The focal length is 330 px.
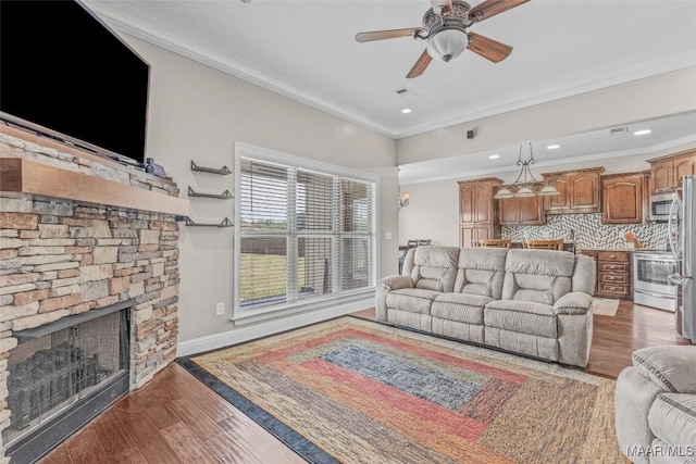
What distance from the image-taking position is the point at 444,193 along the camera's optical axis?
8.73m

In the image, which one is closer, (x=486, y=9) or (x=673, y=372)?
(x=673, y=372)

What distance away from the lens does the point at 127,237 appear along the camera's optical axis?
7.61 ft

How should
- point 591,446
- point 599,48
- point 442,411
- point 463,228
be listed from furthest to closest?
point 463,228
point 599,48
point 442,411
point 591,446

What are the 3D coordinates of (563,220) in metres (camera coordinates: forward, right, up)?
(7.00, 4.62, 0.26)

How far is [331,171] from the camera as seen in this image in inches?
180

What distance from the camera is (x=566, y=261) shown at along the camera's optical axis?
3.47m

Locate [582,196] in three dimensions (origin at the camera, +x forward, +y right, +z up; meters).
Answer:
(6.50, 4.65, 0.71)

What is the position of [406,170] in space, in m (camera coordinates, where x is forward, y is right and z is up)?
(7.88, 1.40, 1.49)

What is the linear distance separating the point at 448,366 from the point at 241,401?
5.67 feet

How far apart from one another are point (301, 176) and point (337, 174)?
2.16 ft

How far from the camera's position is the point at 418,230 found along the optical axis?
30.6 feet

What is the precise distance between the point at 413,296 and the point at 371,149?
2.51 m

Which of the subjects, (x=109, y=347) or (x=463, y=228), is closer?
(x=109, y=347)

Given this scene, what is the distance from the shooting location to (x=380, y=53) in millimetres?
3299

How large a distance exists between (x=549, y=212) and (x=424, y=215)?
3.08 metres

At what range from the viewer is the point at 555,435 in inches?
75.0

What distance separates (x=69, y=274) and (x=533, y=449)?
2767mm

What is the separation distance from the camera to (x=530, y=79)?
3836 millimetres

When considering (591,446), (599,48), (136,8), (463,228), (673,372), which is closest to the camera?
(673,372)

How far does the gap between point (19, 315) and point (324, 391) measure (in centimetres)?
182

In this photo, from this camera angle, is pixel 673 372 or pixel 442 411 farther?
pixel 442 411

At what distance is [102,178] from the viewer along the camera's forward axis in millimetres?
1940
